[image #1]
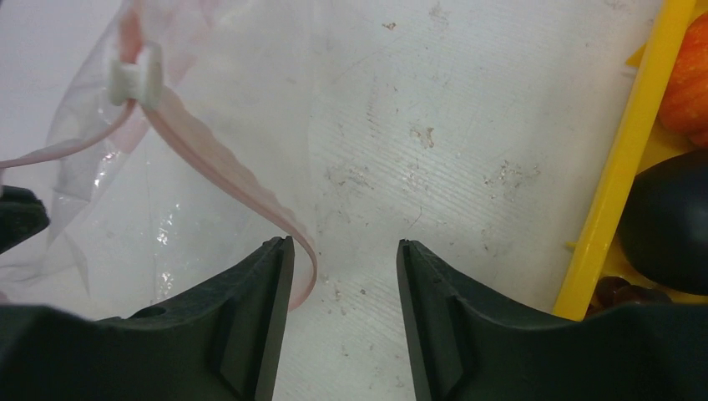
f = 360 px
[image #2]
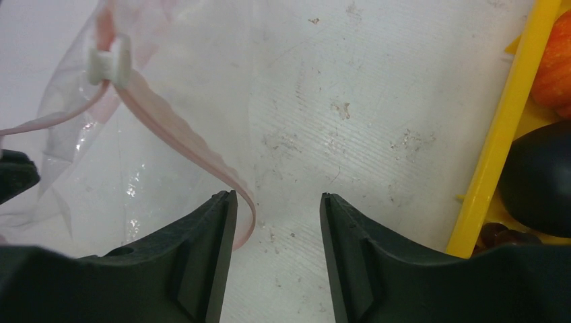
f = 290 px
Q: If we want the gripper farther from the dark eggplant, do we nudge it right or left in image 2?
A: left
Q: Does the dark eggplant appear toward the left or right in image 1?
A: right
